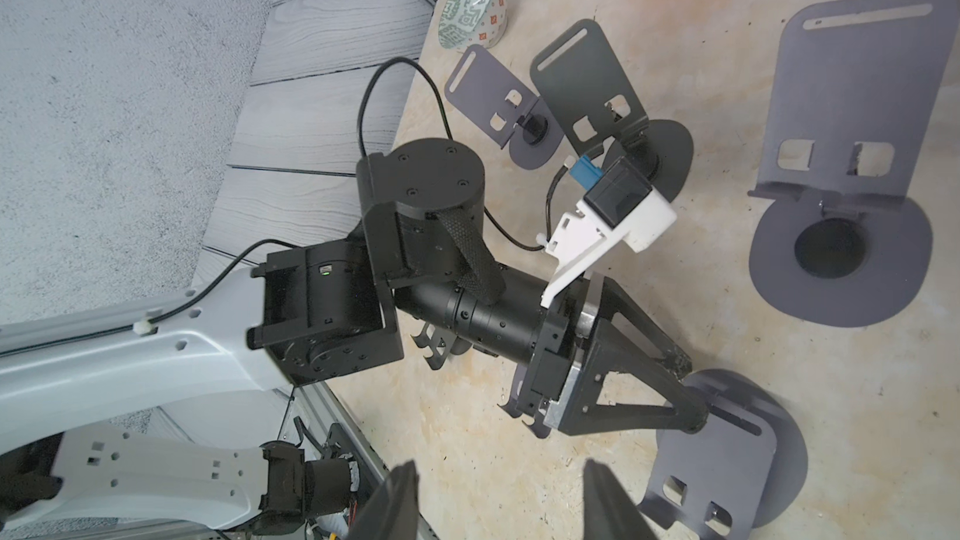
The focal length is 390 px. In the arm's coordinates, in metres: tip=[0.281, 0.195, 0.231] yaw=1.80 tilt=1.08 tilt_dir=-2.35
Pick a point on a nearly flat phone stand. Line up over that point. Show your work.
Nearly flat phone stand: pixel (731, 460)
Spot straight below the gripper: (748, 443)
Gap right in the image ≈ -0.010 m
Gap up in the image ≈ -0.009 m
Image right, in the arm's axes = (cos(yaw), sin(yaw)) = (cos(1.80), sin(1.80)) = (-0.227, 0.974)
Image up, in the arm's axes = (-sin(yaw), cos(yaw)) = (-0.974, -0.227)
Move = gap right · image right + gap up · image up = -0.010 · (-0.227, 0.974) + (-0.009) · (-0.974, -0.227) = (0.011, -0.008) m
New position = tip + move = (0.281, 0.195) + (0.011, -0.008) = (0.292, 0.187) m
Length of the move = √(0.011² + (-0.008)²) = 0.014 m
Lined up already (within 0.02 m)? 0.014 < 0.02, so yes
